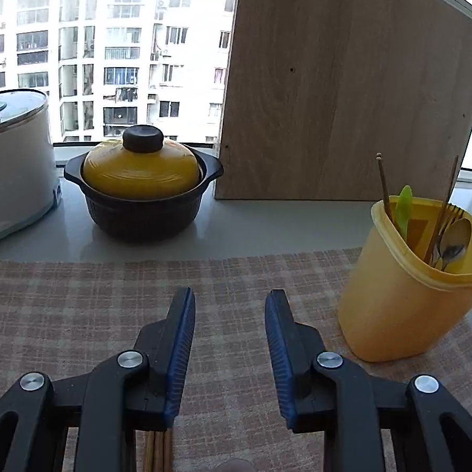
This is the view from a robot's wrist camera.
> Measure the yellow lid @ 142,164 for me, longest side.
13.9 cm
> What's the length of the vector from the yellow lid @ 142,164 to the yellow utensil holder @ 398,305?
29.6 cm
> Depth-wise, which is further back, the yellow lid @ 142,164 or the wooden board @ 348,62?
The wooden board
